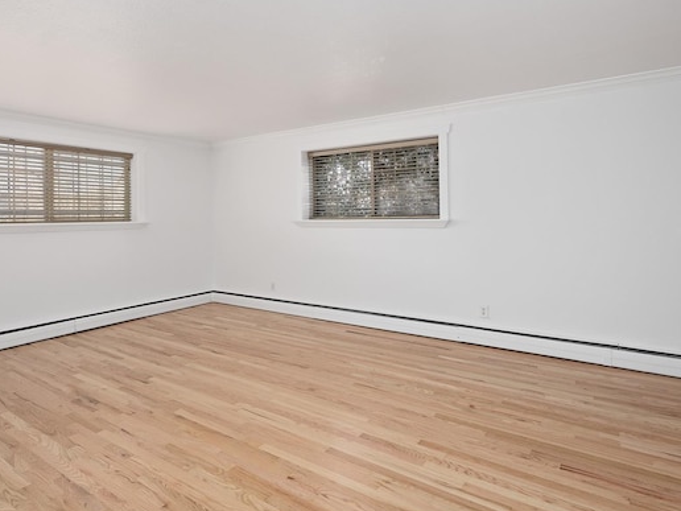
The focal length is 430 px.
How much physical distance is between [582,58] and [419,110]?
1.65m

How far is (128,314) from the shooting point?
5.30 m

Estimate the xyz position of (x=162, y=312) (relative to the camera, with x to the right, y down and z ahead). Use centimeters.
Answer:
(-233, 75, 572)

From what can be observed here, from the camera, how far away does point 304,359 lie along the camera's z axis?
3796mm

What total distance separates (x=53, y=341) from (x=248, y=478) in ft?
11.3

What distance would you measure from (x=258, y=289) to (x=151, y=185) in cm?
192

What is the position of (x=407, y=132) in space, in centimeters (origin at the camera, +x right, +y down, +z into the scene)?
(70, -128, 455)

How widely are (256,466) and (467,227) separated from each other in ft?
9.75

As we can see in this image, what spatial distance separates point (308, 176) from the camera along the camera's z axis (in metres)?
5.47

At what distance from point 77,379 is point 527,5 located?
12.8 ft

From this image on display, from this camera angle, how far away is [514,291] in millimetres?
4010

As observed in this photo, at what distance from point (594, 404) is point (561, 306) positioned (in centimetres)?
114

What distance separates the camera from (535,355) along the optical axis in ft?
12.5

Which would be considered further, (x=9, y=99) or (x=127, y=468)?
(x=9, y=99)

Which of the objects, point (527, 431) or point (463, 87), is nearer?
point (527, 431)

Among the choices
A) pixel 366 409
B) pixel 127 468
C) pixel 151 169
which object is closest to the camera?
pixel 127 468

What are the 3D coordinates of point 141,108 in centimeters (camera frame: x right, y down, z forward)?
(-192, -142, 424)

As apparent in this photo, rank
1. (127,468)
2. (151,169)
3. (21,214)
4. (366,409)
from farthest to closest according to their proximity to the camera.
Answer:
(151,169), (21,214), (366,409), (127,468)

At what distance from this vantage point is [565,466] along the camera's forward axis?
6.86 feet

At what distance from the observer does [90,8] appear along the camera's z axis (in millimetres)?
2251

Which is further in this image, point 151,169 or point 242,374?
point 151,169

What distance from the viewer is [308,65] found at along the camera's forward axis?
3.10 meters

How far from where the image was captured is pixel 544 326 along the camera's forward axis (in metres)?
3.87
